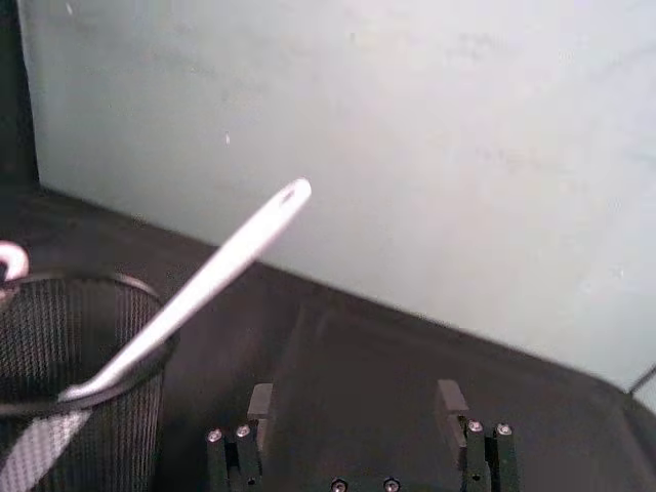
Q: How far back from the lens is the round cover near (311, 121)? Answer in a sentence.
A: I can't find the round cover in this picture.
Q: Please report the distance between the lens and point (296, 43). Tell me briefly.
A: Estimated at 64.3 cm.
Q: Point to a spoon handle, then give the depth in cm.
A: (221, 268), 18.1 cm
